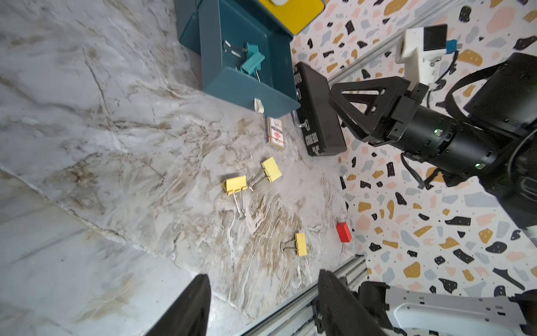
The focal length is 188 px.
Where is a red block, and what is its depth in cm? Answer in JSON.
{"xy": [344, 232], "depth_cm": 64.5}
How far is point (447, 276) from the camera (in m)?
0.612
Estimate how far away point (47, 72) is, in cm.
22.5
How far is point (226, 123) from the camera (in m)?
0.407
